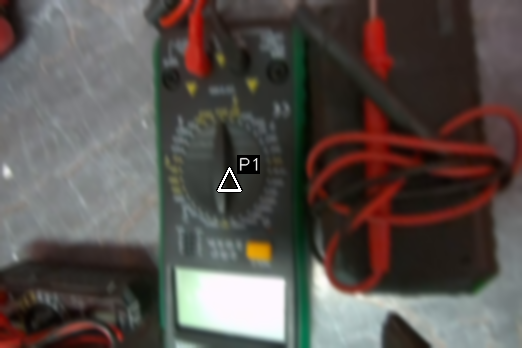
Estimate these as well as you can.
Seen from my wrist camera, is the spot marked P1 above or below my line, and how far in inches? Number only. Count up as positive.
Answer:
+1.2
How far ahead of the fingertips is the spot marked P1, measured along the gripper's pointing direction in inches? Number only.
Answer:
2.2
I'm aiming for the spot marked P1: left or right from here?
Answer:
left
